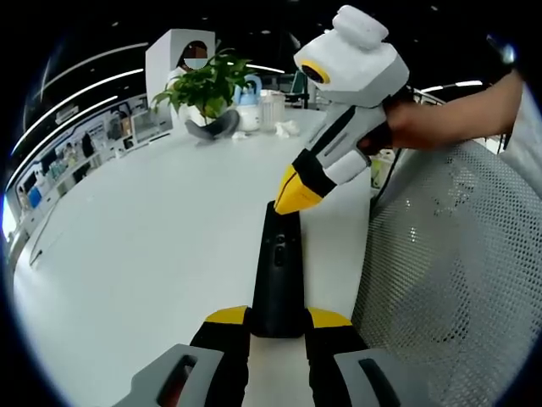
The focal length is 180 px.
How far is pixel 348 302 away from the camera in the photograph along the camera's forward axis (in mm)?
127

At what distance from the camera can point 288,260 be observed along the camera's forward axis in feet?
0.485

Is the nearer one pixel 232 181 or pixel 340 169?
pixel 340 169

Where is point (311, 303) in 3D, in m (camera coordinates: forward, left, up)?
(0.128, -0.024, -0.067)

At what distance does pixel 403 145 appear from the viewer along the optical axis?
121 millimetres

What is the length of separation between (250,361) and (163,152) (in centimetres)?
61.3

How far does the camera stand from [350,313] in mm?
119

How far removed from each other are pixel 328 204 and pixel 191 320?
0.201 m

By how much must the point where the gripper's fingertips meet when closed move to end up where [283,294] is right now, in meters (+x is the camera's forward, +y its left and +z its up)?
(0.000, -0.005, -0.006)

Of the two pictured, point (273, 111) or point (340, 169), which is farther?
point (273, 111)

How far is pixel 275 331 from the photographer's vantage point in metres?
0.103

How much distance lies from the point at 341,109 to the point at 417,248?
5.67 inches

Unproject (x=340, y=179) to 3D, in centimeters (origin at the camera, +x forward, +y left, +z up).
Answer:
(12.9, -4.5, 3.0)

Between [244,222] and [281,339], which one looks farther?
[244,222]

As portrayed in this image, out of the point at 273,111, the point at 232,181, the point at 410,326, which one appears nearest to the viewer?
the point at 410,326

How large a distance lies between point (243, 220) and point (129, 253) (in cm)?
15.6

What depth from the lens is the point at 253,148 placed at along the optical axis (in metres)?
0.403

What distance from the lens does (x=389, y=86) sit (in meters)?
0.075

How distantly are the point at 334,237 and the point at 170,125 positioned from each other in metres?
3.012

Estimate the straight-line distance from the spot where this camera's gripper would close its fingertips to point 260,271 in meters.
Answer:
0.025

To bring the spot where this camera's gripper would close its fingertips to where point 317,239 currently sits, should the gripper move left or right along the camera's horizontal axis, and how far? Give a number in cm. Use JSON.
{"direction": "right", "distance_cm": 4.0}

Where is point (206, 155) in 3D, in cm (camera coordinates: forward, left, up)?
(38.7, 17.9, 15.3)

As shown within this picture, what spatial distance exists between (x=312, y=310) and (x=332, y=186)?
97 mm

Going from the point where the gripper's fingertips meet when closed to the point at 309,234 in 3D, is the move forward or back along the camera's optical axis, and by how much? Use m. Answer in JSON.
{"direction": "forward", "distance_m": 0.064}

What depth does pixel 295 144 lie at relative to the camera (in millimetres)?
425

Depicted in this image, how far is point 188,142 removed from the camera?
1.701ft

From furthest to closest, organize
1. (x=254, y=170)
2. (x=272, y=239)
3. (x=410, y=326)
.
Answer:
(x=254, y=170) → (x=272, y=239) → (x=410, y=326)
